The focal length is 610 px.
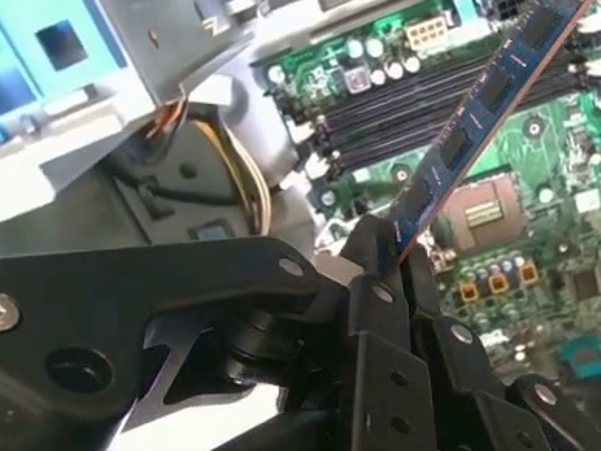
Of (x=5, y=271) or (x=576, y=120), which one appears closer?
(x=5, y=271)

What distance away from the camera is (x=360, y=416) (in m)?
0.077

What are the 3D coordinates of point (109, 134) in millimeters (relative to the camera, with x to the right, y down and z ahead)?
(-55, -26, 187)

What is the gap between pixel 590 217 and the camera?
337mm

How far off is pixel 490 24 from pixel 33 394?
0.954 feet

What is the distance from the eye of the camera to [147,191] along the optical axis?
14.35 inches

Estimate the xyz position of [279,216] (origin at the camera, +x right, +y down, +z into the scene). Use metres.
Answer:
(-0.012, -0.005, 0.367)

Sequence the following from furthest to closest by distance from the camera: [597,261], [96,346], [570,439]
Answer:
[597,261]
[570,439]
[96,346]

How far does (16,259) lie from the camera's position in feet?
0.268

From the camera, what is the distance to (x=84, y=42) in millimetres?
174

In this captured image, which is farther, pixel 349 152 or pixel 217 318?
pixel 349 152

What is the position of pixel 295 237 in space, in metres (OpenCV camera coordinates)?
(-0.003, 0.008, 0.358)

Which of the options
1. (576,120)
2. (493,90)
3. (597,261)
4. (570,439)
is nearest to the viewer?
(570,439)

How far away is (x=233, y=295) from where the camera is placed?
9.6 centimetres

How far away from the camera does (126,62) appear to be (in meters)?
0.181

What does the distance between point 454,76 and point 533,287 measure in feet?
0.453

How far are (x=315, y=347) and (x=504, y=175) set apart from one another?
25.2 cm

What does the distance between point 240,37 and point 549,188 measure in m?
0.182

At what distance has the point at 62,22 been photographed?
17.4cm

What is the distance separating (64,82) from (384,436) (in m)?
0.144

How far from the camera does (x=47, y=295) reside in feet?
0.258

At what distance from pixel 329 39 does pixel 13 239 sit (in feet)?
0.568

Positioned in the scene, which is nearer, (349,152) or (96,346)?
(96,346)
